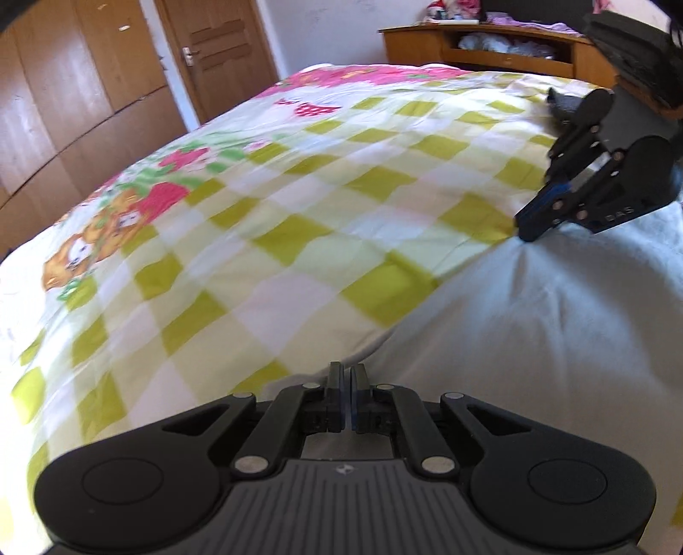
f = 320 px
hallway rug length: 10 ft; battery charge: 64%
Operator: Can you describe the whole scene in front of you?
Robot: A grey cloth lies on a surface covered with a checked, flower-patterned sheet, with one black gripper at its near edge and another at the right. Behind it are wooden panels, a door and a low wooden unit with items on and in it.
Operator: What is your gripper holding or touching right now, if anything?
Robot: It appears to be gripping the edge of a plain grey cloth.
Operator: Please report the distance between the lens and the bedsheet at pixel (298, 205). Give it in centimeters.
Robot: around 30.0 cm
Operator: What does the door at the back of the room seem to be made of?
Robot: It seems to be made of brown wood.
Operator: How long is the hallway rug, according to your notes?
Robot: 10 ft
